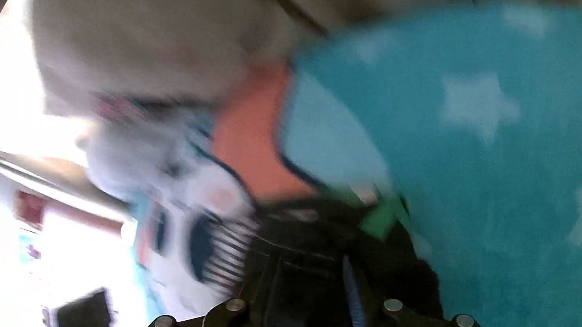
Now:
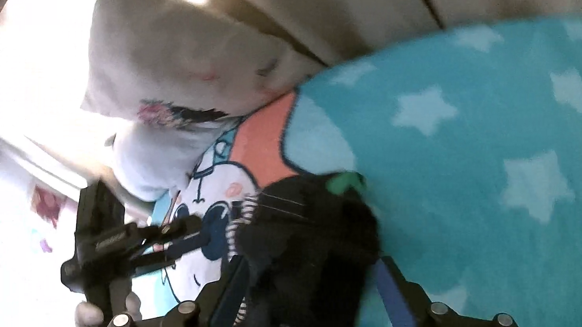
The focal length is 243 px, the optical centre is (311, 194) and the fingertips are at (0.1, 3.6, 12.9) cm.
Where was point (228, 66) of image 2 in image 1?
[202, 37]
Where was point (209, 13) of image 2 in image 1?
out of view
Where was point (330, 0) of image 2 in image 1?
out of view
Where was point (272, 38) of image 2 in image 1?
out of view
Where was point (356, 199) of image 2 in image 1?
[402, 239]
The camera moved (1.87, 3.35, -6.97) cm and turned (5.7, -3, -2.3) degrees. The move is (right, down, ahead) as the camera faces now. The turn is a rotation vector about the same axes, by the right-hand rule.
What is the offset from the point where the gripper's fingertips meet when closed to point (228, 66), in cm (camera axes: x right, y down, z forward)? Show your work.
Match in image 1: (202, 37)
Lens distortion: too large to triangulate
Depth by eye ≈ 25.4 cm
Right of the camera ≈ -10.0 cm
Down from the camera ≈ -15.5 cm
Offset = (right, down, depth) − fingertips = (-10.0, -15.5, 25.4) − (0.1, 3.6, 12.9) = (-10.1, -19.1, 12.5) cm
Is that point where the fingertips would close? no
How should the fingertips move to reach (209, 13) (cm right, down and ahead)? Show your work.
Match in image 1: out of view, so can't triangulate
Depth by eye ≈ 18.5 cm
Right of the camera ≈ -10.7 cm
Down from the camera ≈ -18.9 cm
Offset = (right, down, depth) − fingertips = (-10.7, -18.9, 18.5) − (0.1, 3.6, 12.9) = (-10.8, -22.5, 5.6) cm
Is that point where the fingertips would close? no
